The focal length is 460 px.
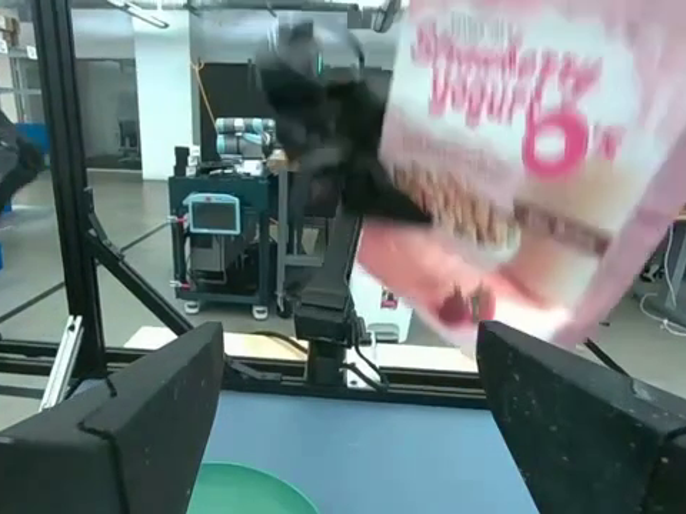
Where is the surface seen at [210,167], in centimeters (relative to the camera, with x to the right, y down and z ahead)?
(-88.4, -59.5, 299.6)

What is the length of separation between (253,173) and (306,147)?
2.497 metres

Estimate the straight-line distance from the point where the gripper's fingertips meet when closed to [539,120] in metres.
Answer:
0.258

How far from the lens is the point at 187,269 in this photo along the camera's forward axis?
9.553 feet

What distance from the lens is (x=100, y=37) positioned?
4745 mm

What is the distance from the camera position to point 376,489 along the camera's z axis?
0.521m

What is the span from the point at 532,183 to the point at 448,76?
99mm

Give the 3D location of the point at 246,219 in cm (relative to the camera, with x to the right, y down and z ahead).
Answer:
(-61.7, -24.1, 287.8)

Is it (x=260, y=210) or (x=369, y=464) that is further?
(x=260, y=210)

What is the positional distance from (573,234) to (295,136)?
27.0cm

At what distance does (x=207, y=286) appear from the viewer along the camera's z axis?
2.946m

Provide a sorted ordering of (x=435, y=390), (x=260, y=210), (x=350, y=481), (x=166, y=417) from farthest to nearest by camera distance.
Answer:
(x=260, y=210) → (x=435, y=390) → (x=350, y=481) → (x=166, y=417)

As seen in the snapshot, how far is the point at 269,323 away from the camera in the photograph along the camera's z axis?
9.153ft

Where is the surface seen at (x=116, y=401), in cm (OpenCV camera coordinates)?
(-3.2, 2.1, 6.3)

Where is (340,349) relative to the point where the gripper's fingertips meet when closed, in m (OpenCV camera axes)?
(-0.006, 0.118, 0.576)

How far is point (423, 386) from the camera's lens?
70.8 cm

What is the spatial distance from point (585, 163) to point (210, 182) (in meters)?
2.718

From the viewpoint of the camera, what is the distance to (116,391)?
66 mm

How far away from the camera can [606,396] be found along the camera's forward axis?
0.231 feet

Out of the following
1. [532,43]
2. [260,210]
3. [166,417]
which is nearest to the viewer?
[166,417]

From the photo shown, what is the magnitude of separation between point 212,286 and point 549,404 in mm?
3014

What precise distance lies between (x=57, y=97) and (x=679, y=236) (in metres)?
3.909

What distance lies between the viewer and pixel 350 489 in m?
0.518

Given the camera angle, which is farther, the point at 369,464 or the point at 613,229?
the point at 369,464

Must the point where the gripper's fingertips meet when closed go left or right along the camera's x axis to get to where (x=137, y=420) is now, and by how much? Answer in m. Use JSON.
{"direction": "left", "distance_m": 0.030}

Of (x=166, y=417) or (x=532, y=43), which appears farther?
(x=532, y=43)

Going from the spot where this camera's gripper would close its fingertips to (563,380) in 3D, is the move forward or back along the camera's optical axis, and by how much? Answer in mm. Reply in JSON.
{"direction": "back", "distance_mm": 32}
